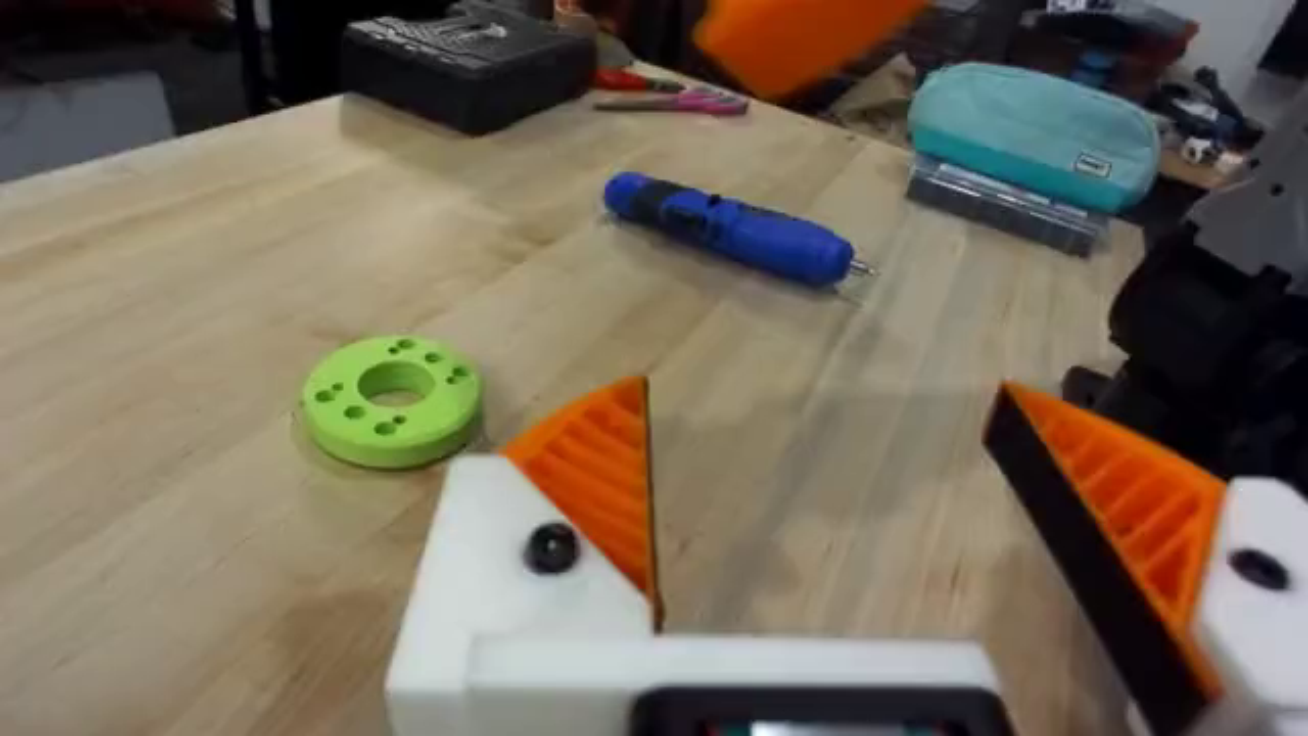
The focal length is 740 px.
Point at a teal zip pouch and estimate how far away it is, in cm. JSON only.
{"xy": [1039, 125], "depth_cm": 75.6}
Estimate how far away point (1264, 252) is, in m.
0.341
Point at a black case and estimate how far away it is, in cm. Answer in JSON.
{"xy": [469, 60], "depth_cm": 69.0}
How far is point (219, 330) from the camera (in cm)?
42.7
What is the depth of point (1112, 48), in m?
1.474
